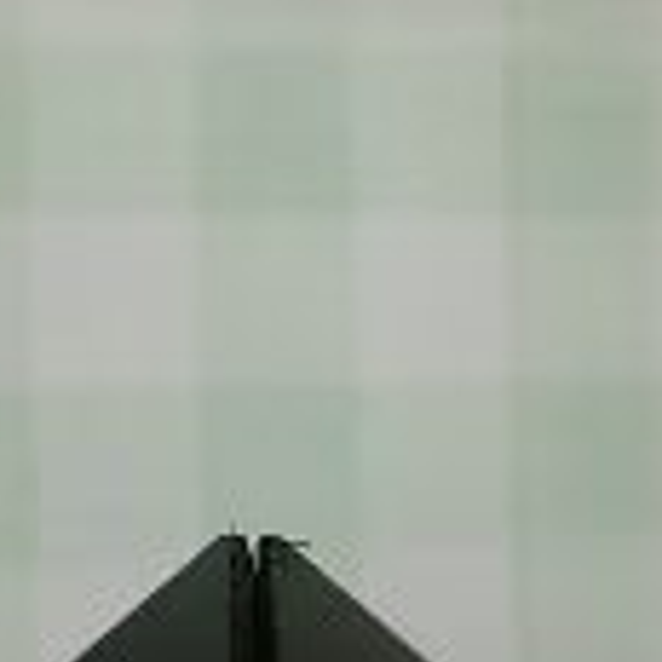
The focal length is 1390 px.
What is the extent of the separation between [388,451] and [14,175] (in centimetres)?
11.1

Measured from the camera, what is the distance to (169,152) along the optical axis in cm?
32.8

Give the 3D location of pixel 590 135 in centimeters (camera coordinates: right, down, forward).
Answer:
(6.5, -4.9, 35.4)

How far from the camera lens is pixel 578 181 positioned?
0.35 metres

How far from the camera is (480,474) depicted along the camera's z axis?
34.4 cm

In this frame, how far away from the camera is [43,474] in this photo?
1.044 feet

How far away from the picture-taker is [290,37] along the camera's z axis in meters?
0.34

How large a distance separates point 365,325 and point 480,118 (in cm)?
6.0

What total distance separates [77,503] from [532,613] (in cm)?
11.6

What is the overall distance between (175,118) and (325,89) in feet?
0.12

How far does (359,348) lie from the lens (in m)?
0.34

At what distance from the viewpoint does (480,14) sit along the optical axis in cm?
34.7

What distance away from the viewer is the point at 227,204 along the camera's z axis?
331 millimetres

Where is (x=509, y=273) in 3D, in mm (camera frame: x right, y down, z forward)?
(44, -14, 348)

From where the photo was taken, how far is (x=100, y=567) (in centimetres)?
32.0

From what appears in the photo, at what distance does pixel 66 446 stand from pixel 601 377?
13.5 centimetres

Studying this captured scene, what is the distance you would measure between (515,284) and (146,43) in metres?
0.11

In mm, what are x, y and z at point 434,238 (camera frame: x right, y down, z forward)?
(25, -23, 343)
